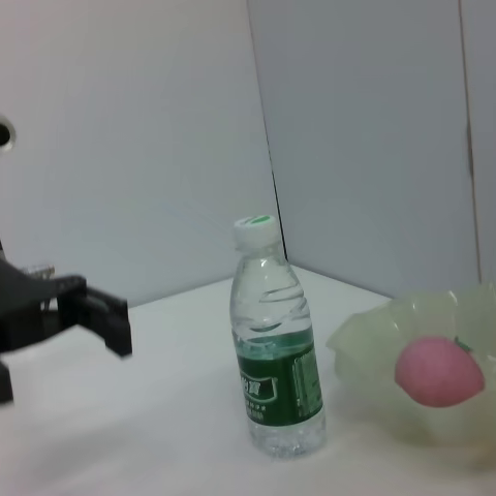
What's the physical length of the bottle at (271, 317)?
0.182 meters

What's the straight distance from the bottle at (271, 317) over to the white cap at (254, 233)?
0.062 meters

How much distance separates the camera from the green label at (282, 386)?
0.451 meters

